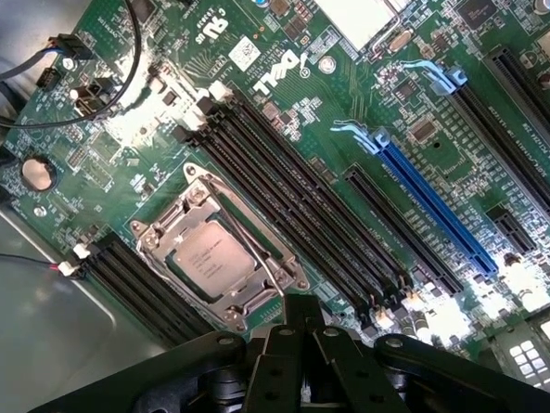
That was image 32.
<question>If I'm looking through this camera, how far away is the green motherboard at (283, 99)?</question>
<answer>The green motherboard at (283, 99) sits about 18.8 cm away.</answer>
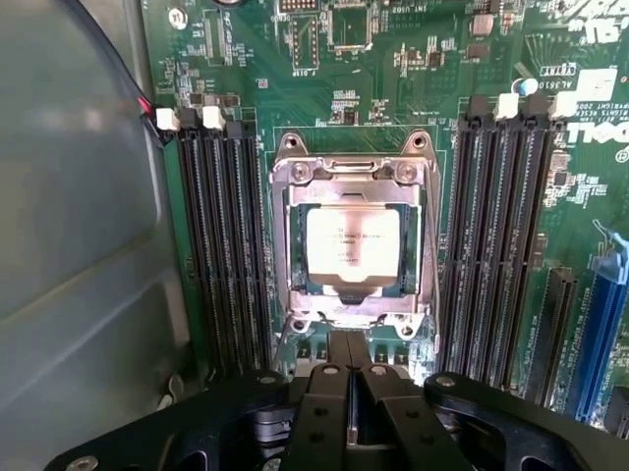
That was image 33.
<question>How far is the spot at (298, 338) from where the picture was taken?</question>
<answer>Its depth is about 21.1 cm.</answer>
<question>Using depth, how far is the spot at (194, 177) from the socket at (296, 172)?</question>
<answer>It comes to 5.0 cm.</answer>
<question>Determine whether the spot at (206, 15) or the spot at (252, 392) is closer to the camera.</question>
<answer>The spot at (252, 392) is closer.</answer>
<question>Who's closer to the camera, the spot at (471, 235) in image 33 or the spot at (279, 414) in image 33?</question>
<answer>I'd say the spot at (279, 414) in image 33.</answer>
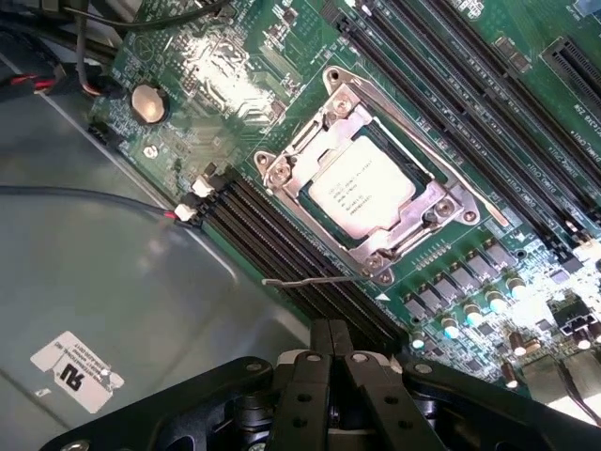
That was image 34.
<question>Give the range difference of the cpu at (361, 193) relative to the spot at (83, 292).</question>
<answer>Depth difference is 2.8 cm.</answer>
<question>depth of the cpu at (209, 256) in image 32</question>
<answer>22.1 cm from the camera.</answer>
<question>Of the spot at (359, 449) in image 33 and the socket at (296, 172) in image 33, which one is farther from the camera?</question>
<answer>The socket at (296, 172) in image 33 is the more distant one.</answer>
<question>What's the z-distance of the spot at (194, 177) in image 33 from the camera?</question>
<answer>Estimated at 18.4 cm.</answer>
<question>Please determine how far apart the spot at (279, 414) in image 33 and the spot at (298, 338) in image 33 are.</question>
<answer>About 11.3 cm.</answer>
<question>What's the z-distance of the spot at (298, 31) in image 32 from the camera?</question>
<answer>Estimated at 17.4 cm.</answer>
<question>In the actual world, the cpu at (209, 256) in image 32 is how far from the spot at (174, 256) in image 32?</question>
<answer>I'd say 2.3 cm.</answer>
